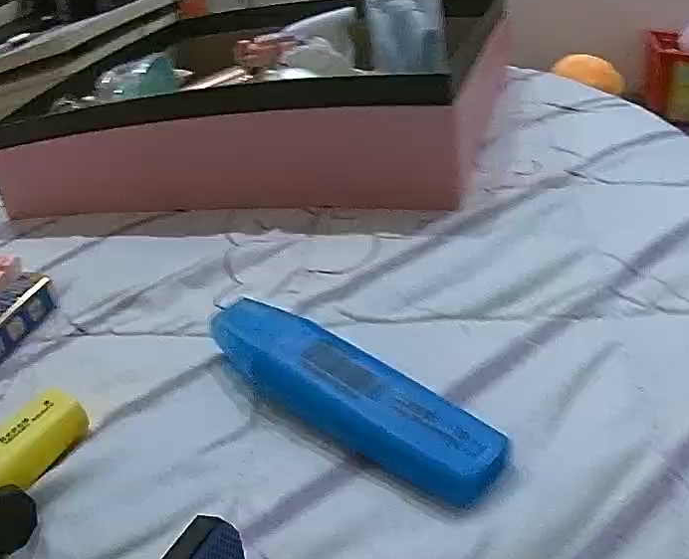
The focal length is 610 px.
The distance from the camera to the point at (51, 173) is 31 cm.
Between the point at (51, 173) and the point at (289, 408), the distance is 23 cm.
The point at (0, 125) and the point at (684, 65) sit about 116 cm from each other.
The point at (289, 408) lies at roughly 17 cm from the camera.
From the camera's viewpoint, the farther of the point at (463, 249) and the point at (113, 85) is the point at (113, 85).
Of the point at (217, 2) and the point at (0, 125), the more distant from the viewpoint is the point at (217, 2).
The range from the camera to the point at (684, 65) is 103 cm.
